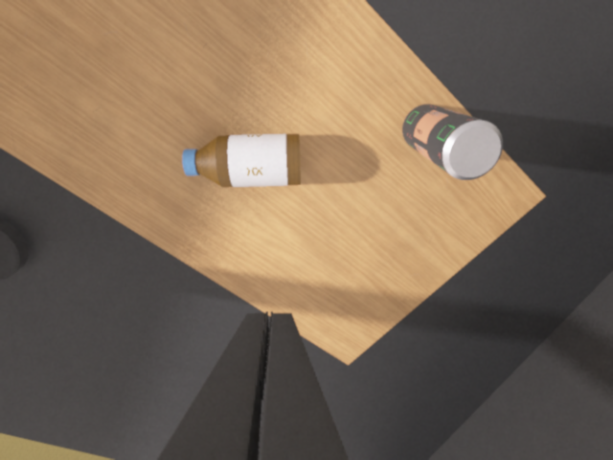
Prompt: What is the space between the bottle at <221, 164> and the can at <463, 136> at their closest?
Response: 5 inches.

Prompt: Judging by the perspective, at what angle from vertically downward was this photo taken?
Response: 26°.

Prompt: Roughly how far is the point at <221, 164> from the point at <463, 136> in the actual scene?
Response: 9 inches.

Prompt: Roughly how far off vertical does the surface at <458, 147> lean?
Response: 90°.

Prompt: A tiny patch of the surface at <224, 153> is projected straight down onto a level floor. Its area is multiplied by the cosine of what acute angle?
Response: 31°.

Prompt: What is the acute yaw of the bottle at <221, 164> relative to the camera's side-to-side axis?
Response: 1°.

